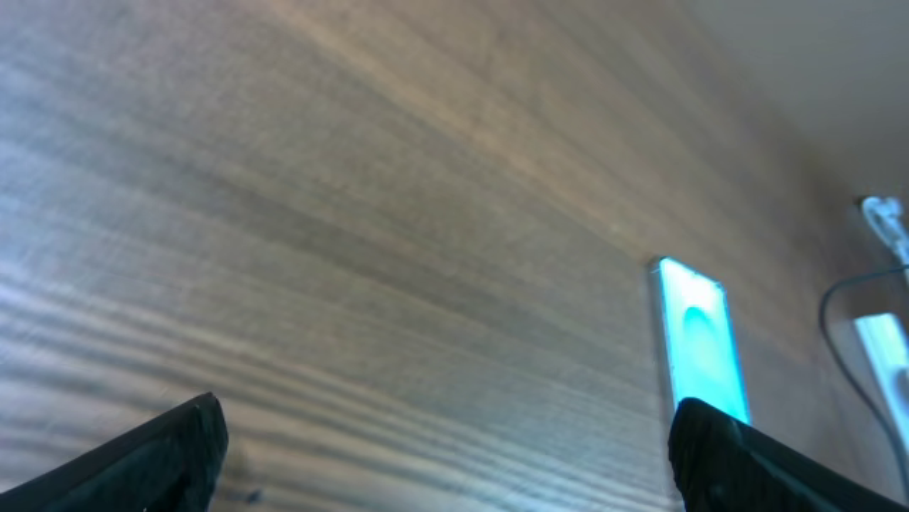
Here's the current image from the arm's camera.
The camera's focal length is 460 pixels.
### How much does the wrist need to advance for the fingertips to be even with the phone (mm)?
145 mm in the pointing direction.

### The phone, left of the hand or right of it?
That's right.

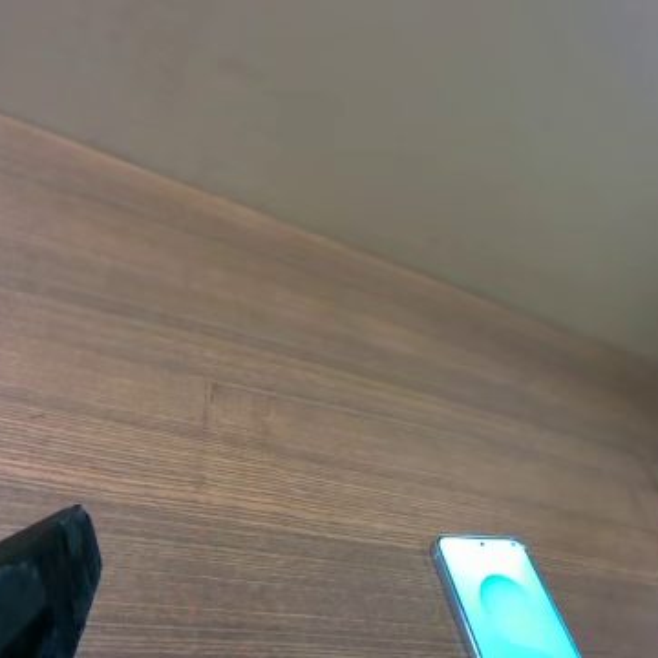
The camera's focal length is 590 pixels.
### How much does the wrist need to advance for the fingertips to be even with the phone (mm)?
147 mm in the pointing direction.

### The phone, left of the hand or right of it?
That's right.

